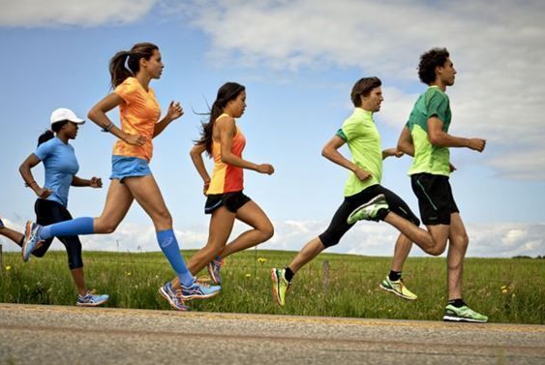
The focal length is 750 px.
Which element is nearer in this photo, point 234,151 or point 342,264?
point 234,151

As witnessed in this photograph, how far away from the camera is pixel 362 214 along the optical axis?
7.47 meters

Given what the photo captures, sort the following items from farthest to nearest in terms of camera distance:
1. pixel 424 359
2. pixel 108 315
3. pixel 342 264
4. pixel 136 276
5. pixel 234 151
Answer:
pixel 342 264, pixel 136 276, pixel 234 151, pixel 108 315, pixel 424 359

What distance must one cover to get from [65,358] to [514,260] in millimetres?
26758

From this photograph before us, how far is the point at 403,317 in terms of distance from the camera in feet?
25.7

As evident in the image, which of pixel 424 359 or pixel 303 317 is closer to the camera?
pixel 424 359

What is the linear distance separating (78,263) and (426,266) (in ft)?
42.5

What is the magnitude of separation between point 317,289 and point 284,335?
4.40 meters

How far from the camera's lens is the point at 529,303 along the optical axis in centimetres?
947

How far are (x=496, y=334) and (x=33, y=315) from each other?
3875 mm

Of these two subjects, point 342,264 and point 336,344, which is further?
point 342,264

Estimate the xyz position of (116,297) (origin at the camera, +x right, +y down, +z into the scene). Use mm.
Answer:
(-1648, 1218, 7969)

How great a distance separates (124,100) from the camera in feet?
22.9

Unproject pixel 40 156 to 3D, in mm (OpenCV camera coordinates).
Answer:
(-2529, -284, 8189)

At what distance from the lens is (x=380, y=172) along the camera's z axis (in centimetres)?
776

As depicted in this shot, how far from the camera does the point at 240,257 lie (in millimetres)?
23333

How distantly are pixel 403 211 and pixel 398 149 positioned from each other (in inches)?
33.8

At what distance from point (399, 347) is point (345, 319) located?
3.95ft

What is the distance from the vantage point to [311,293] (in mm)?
9449

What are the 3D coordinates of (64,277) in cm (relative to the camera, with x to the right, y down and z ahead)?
(-269, 123, 973)

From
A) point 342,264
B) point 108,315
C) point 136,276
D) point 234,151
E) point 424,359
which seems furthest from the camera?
point 342,264

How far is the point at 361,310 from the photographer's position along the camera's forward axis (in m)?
7.51

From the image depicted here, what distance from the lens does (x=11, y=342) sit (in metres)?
5.35
